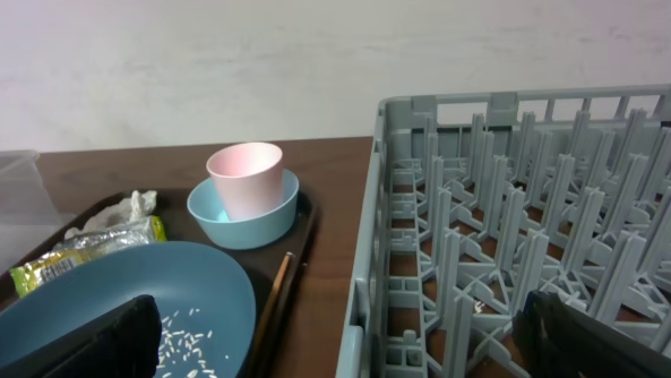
- depth order the spot at (668, 204) vs the spot at (428, 108) - farther: spot at (428, 108)
- the spot at (642, 283) depth from viewpoint (centimeters): 28.1
- measured depth of the spot at (10, 368) (centimeters): 6.0
